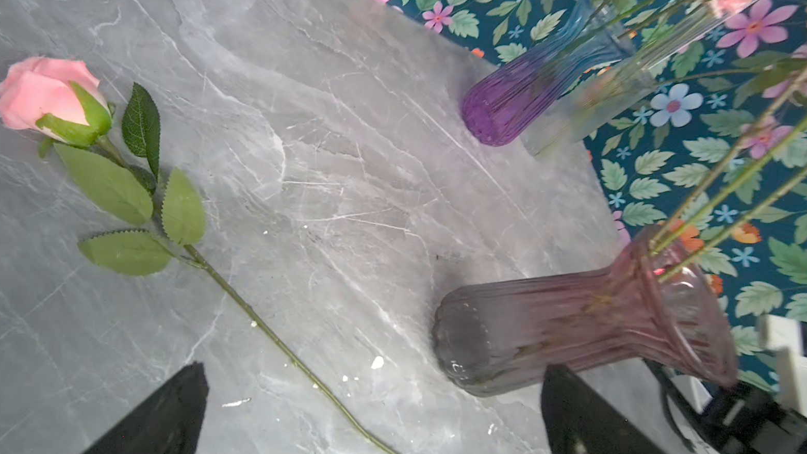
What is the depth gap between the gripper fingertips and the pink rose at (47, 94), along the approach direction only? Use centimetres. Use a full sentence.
The remaining forward travel before the fingers are even with the pink rose at (47, 94) is 17.2 cm.

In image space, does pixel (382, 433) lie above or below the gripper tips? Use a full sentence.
In the photo, pixel (382, 433) is below the gripper tips.

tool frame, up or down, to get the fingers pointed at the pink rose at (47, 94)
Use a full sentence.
For pointing at the pink rose at (47, 94), the required vertical shift in the end effector's frame is up.

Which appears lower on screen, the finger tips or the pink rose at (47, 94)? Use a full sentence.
In the picture, the finger tips appear lower than the pink rose at (47, 94).

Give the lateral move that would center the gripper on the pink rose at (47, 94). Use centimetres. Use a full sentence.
To be in line with the pink rose at (47, 94), the fingertips should slide 21.6 cm left.

